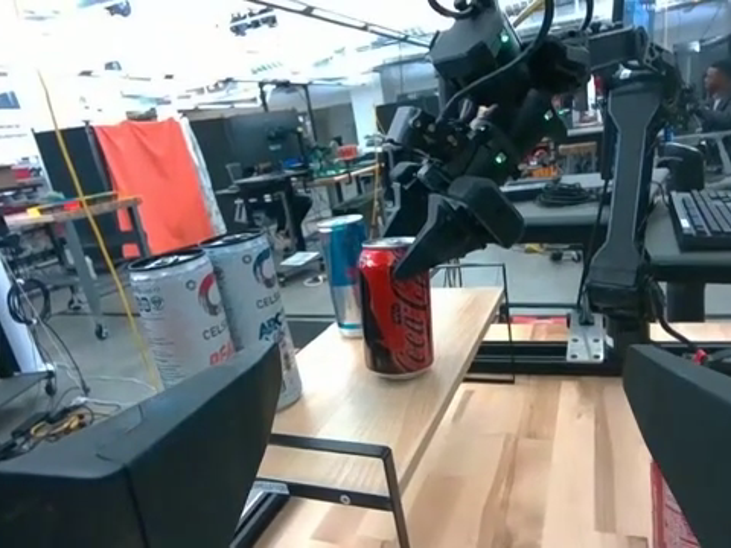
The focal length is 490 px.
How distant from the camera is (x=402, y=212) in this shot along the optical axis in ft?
1.562

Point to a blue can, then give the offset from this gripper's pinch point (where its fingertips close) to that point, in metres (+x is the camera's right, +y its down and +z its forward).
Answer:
(341,274), offset (-0.045, -0.019, 0.444)

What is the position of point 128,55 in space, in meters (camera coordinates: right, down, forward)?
(-2.346, -2.179, 5.133)

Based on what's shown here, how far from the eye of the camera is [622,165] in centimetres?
60.4

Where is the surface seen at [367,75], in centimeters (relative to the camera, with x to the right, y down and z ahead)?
(3.6, -214.3, 535.4)

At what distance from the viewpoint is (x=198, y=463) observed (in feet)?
0.246

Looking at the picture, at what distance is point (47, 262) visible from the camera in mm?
4149

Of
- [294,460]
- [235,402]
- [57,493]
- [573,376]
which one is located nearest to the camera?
[57,493]

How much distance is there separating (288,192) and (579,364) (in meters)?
4.014

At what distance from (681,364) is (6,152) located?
20.241 ft

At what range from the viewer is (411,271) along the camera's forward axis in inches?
16.38

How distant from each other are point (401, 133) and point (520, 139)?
0.109m

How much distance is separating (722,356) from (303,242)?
437.7cm

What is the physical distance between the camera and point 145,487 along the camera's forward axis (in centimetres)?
6.3

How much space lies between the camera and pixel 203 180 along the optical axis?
5629mm

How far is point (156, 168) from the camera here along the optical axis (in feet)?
17.253

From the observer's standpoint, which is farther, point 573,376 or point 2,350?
point 2,350

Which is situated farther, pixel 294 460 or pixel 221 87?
pixel 221 87
